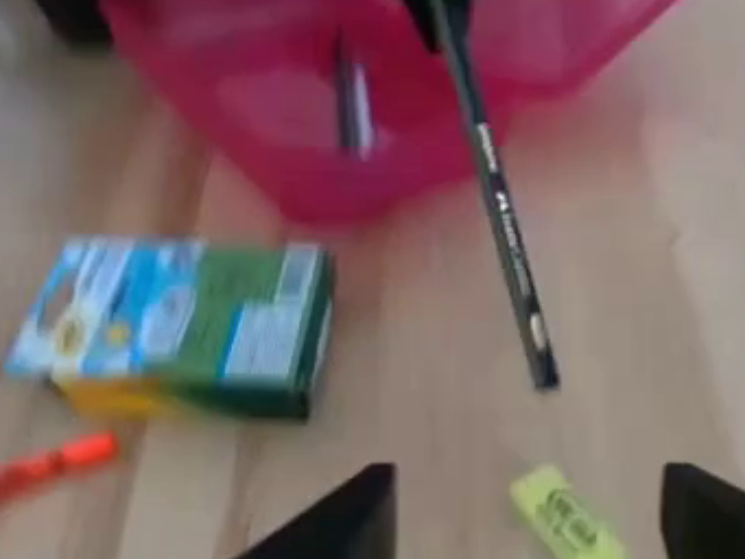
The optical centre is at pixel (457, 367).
> Tell me where the eraser is, measured from the fingertips: x, y, z in millimetres, camera axes x right, y down, z forward.
(26, 39, 142)
